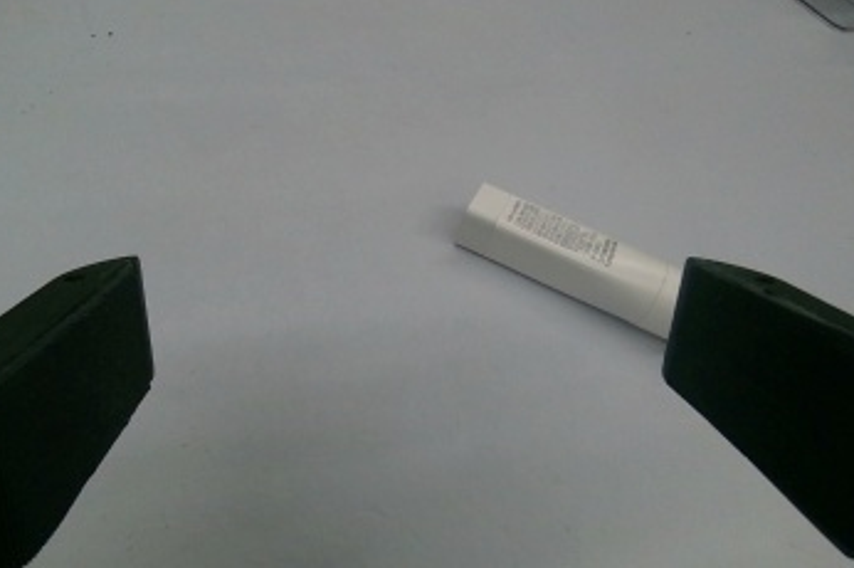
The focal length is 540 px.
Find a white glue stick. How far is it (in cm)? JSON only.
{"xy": [517, 233], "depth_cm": 19.2}
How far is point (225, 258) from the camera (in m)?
0.190
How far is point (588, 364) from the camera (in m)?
0.184
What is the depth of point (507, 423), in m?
0.167
